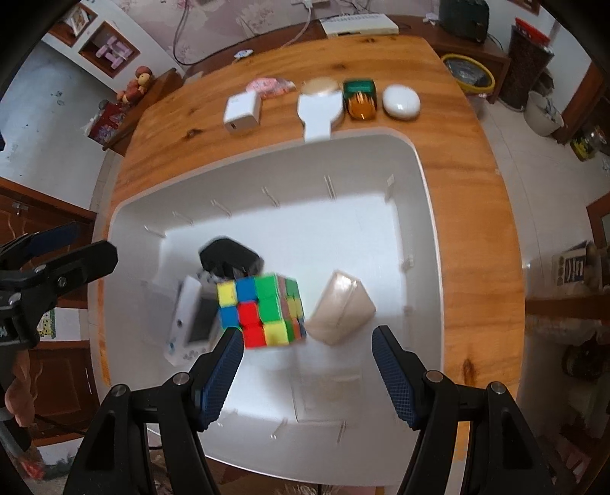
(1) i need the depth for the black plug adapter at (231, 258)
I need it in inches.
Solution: 8.2 in
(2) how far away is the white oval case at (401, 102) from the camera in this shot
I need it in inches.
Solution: 7.9 in
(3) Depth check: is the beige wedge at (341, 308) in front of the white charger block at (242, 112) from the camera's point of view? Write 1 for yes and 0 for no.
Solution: 1
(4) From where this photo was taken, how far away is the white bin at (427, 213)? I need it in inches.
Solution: 4.8 in
